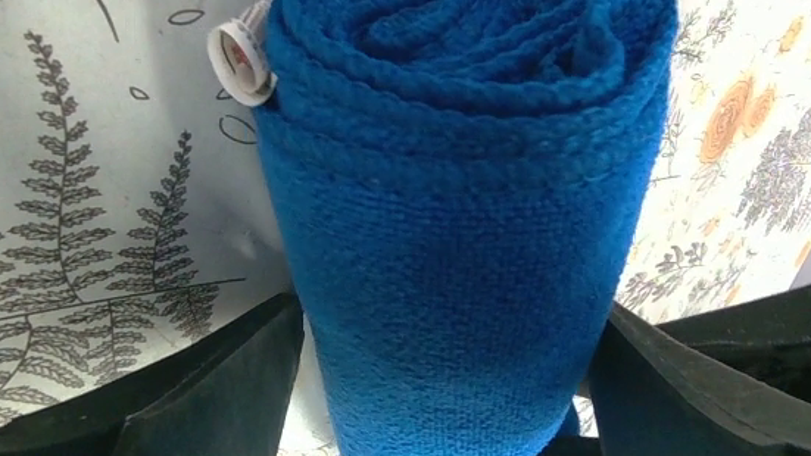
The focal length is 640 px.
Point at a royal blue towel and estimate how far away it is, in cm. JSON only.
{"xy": [471, 37], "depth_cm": 9.1}
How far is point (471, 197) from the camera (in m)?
0.084
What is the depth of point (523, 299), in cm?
9.9
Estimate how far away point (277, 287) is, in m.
0.144
